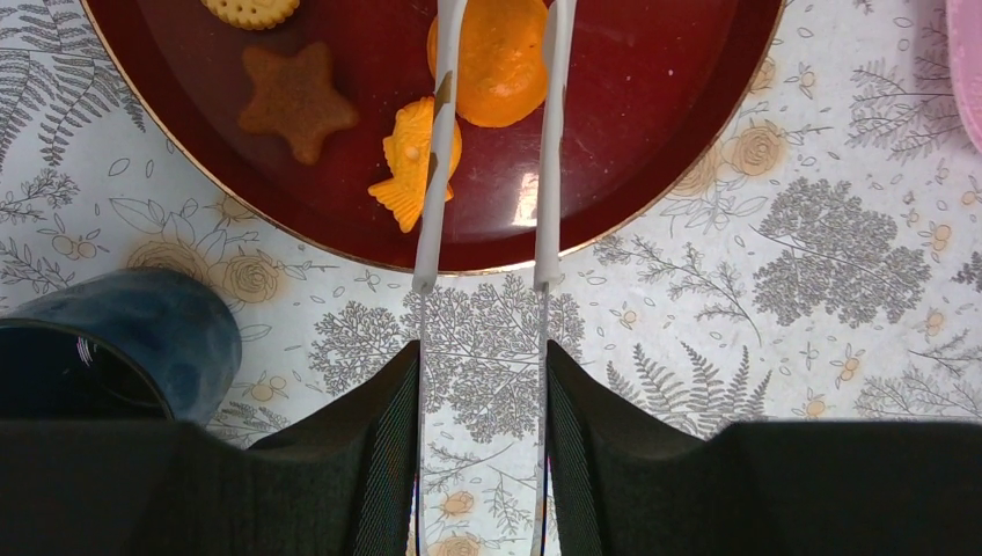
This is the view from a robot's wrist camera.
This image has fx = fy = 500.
In 'from the camera, the orange pastry seen at (400,191) is on the ___ of the dark-blue cup seen at (121,348)', which option is correct, right or left? Format: JSON
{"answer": "right"}

If this image had been mistakenly mirrored left-to-right, on which side of the dark-blue cup seen at (121,348) would the orange pastry seen at (400,191) appear, right or left? Format: JSON
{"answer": "left"}

